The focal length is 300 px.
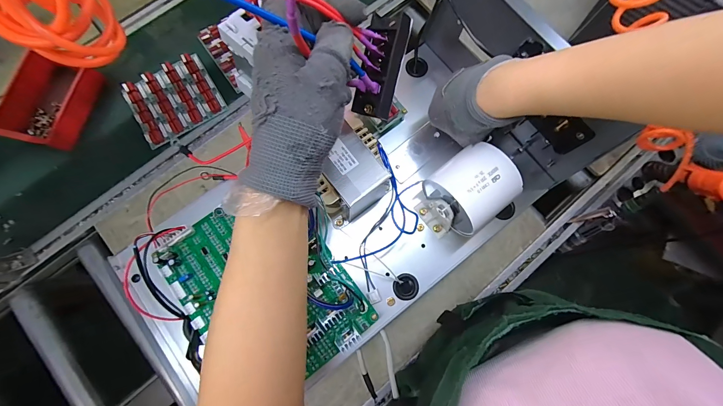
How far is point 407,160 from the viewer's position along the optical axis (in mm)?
387

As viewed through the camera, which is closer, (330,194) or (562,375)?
(562,375)

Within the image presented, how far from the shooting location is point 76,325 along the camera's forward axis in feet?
2.09

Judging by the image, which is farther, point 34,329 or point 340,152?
point 34,329

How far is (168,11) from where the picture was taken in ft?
2.45

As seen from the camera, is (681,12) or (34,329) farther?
(34,329)

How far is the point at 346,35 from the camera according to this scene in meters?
0.20

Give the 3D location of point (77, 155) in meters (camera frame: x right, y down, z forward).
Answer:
(-0.597, -0.099, 0.640)

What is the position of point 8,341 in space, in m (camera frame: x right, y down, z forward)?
(-0.742, 0.290, 0.639)

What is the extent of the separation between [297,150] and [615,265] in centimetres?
158.5

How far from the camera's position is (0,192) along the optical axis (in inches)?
26.97

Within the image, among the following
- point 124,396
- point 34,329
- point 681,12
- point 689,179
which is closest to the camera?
point 681,12

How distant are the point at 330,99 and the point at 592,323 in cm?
23.7

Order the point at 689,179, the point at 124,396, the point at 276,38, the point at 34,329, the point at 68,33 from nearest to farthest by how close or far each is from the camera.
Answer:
the point at 276,38 → the point at 68,33 → the point at 689,179 → the point at 34,329 → the point at 124,396

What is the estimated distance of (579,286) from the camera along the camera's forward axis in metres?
1.36

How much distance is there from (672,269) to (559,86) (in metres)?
1.47

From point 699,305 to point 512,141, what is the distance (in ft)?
5.31

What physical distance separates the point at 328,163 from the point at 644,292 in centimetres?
162.9

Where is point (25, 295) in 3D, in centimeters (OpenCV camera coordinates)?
(-71.4, 19.7, 64.7)

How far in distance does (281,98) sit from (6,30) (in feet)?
0.98

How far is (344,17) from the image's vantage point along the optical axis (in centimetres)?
21.6

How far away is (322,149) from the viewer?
192mm

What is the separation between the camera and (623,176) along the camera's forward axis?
25.74 inches
